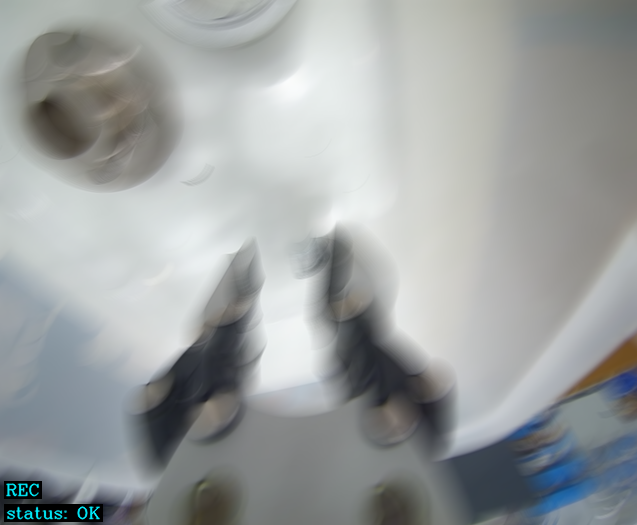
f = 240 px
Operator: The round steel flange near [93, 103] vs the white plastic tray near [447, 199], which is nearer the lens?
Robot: round steel flange
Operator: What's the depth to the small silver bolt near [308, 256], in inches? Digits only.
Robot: 5.5
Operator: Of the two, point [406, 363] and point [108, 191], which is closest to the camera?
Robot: point [406, 363]
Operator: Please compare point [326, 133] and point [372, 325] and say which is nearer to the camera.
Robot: point [372, 325]
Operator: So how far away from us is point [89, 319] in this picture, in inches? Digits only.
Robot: 6.5
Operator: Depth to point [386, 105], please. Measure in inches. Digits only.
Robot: 3.9
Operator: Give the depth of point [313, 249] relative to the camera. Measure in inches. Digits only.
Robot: 5.5
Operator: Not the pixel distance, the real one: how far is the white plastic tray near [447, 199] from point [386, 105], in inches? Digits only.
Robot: 2.6
